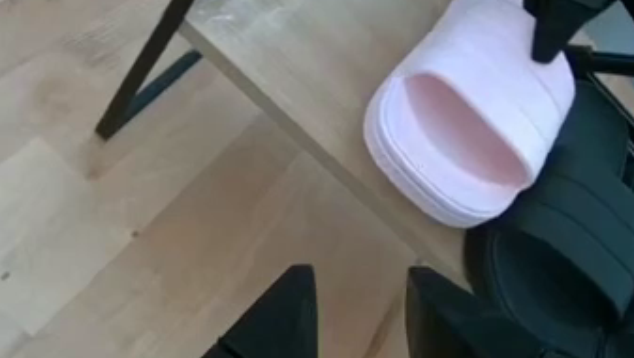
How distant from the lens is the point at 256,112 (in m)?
0.52

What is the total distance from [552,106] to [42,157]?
323 millimetres

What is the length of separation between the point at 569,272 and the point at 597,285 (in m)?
0.01

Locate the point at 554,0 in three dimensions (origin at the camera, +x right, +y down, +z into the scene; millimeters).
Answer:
(129, -97, 331)

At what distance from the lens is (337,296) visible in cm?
48.5

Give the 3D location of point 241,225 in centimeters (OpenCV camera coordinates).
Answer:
(-5.8, 3.5, 46.5)

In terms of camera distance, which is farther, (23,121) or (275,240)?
(275,240)

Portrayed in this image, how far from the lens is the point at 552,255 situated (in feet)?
1.07

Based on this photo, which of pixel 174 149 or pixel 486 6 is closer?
pixel 486 6

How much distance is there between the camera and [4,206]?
37.8cm

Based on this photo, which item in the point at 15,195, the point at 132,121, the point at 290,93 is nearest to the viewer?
the point at 290,93

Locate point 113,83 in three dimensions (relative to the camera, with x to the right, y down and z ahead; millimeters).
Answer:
(-154, -72, 455)

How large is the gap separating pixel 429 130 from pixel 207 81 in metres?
0.24

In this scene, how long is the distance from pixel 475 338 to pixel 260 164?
1.404 ft

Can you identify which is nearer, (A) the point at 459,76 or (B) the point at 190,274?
(A) the point at 459,76

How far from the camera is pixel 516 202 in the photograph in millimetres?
338

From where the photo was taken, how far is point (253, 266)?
0.46m

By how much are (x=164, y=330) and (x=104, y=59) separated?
0.21 meters

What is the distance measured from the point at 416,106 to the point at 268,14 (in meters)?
0.10

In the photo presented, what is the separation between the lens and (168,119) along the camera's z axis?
1.539 feet

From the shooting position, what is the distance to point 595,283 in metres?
0.33

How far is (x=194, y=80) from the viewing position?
498 mm

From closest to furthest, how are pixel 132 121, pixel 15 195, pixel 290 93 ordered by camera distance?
pixel 290 93 < pixel 15 195 < pixel 132 121
